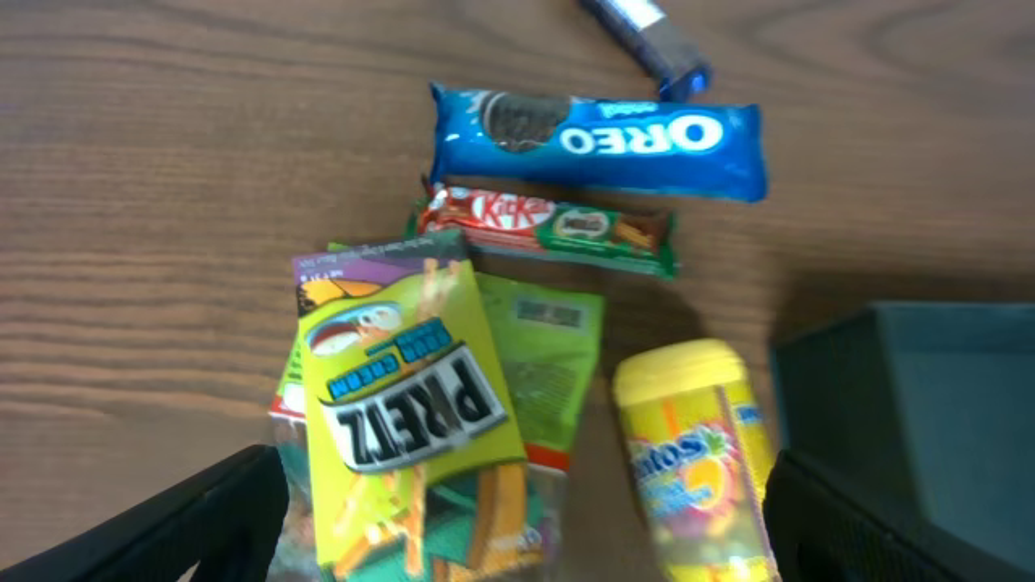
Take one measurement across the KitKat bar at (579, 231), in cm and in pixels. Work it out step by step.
True span ≈ 13.1 cm
Edge pixels: (417, 208), (670, 245)
Span in pixels = √((670 - 417)² + (245 - 208)²) = 256 px
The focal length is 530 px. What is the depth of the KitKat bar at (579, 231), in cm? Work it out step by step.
Depth = focal length × true span / span in pixels = 530 × 13.1 / 256 = 27.1 cm
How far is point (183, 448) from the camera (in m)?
0.235
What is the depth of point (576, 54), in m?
0.327
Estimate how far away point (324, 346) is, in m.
0.220
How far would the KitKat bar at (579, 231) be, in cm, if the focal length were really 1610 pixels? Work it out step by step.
Depth = focal length × true span / span in pixels = 1610 × 13.1 / 256 = 82.4 cm
